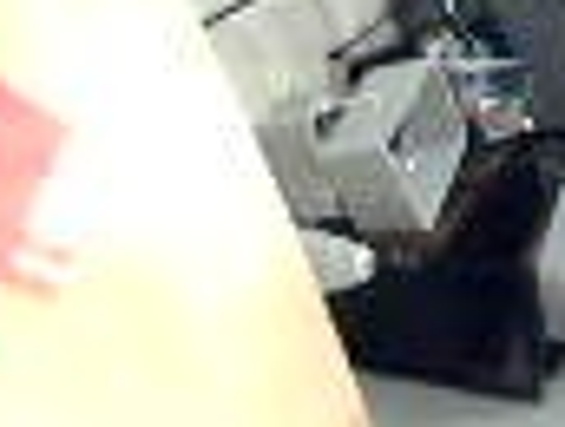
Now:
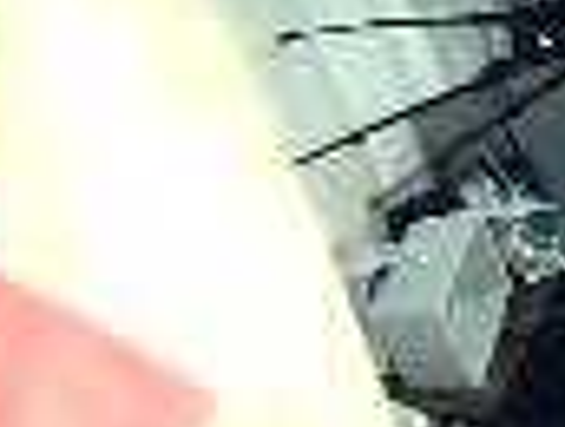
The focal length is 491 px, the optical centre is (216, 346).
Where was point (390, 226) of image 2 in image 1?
[347, 75]
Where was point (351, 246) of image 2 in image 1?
[306, 94]
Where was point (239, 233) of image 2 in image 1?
out of view
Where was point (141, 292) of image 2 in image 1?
out of view
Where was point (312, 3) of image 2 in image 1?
out of view
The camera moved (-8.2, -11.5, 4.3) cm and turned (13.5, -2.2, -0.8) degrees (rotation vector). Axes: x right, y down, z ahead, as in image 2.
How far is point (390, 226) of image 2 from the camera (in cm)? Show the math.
Match in image 1: (347, 75)
Lens distortion: too large to triangulate
Depth ≈ 166.7 cm
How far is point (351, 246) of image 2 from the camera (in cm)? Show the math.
Match in image 1: (306, 94)
Lens distortion: too large to triangulate
Depth ≈ 156.6 cm
